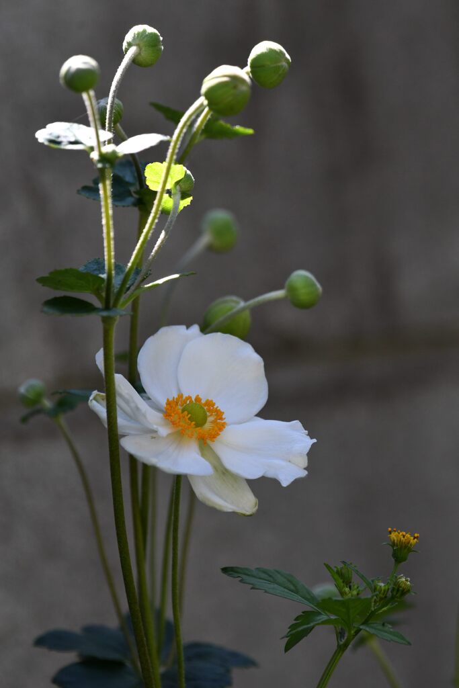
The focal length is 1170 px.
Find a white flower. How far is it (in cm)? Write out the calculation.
Pixel: (205, 418)
Edges: (99, 351), (287, 484)
Size in pixels = sqrt((287 - 99)^2 + (484 - 351)^2) = 230 px
Physical size ≈ 6.7 cm
Depth = focal length * physical size / size in pixels = 1170 * 6.7 / 230 = 34.1 cm
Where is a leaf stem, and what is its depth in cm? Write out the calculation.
Pixel: (160, 193)
Edges: (117, 303), (201, 96)
Size in pixels = sqrt((201 - 117)^2 + (303 - 96)^2) = 223 px
Physical size ≈ 5.8 cm
Depth = focal length * physical size / size in pixels = 1170 * 5.8 / 223 = 30.4 cm
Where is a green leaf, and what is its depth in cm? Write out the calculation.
Pixel: (275, 584)
Edges: (225, 567), (320, 603)
Size in pixels = sqrt((320 - 225)^2 + (603 - 567)^2) = 102 px
Physical size ≈ 2.9 cm
Depth = focal length * physical size / size in pixels = 1170 * 2.9 / 102 = 33.3 cm
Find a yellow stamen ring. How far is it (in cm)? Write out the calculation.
Pixel: (195, 417)
Edges: (164, 404), (224, 429)
Size in pixels = sqrt((224 - 164)^2 + (429 - 404)^2) = 65 px
Physical size ≈ 1.9 cm
Depth = focal length * physical size / size in pixels = 1170 * 1.9 / 65 = 34.2 cm
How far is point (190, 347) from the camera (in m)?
0.350
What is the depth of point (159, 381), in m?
0.351
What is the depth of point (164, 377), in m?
0.352
